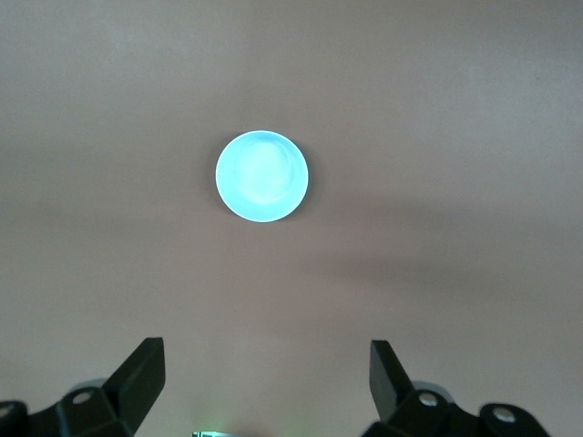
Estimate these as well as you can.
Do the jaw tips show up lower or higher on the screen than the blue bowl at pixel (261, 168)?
Lower
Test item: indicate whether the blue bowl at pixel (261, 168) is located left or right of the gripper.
left
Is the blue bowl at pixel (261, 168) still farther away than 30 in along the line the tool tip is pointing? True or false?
False
